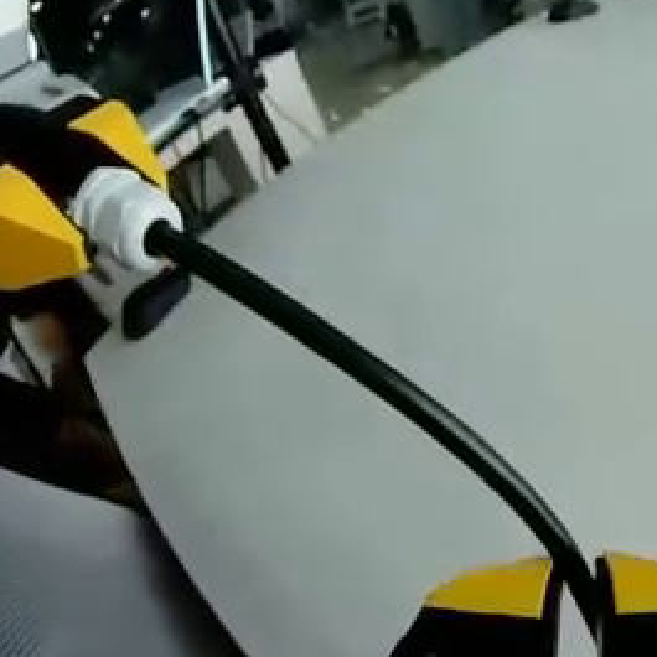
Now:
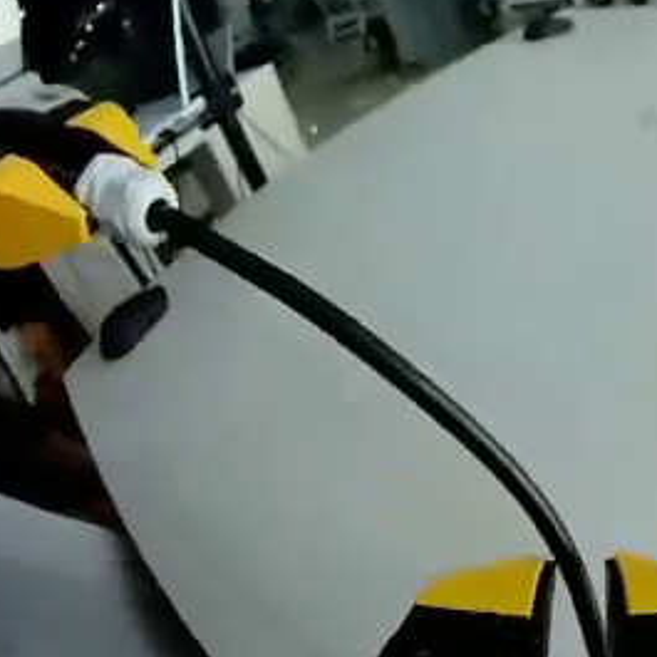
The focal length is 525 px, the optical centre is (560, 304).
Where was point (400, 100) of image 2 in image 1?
[420, 85]
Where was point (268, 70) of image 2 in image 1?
[289, 56]
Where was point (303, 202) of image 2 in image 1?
[322, 189]
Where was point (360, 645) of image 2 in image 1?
[381, 624]
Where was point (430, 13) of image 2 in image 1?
out of view
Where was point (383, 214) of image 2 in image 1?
[407, 193]
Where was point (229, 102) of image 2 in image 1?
[252, 84]
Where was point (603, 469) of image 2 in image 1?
[632, 445]
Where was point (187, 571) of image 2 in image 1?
[205, 549]
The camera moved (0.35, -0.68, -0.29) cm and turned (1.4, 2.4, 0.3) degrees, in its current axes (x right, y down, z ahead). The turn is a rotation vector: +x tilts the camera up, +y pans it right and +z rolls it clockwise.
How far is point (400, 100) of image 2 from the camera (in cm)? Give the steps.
In image 1: (420, 85)
Lens distortion: too large to triangulate
Depth ~ 75.7 cm
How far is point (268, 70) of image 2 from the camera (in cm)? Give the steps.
In image 1: (289, 56)
Lens distortion: too large to triangulate
Depth ~ 162.4 cm
